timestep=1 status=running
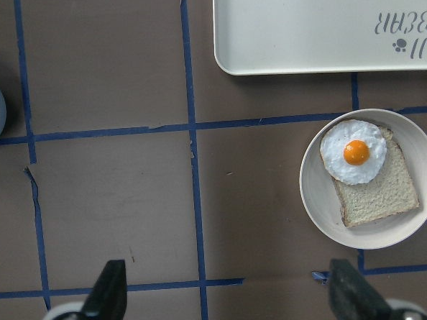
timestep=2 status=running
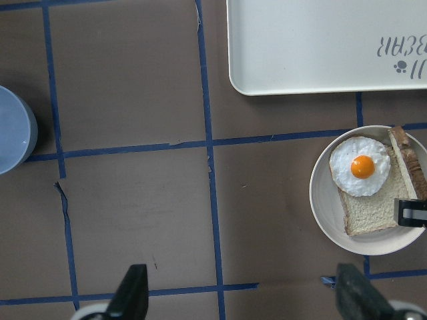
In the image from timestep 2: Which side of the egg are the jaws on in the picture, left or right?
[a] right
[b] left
[b]
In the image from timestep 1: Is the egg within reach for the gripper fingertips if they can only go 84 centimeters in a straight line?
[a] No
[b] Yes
[b]
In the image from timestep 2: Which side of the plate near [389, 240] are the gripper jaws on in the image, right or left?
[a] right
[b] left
[b]
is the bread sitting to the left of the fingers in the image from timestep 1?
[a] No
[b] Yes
[a]
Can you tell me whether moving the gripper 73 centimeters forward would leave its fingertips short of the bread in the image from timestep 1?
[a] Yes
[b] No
[b]
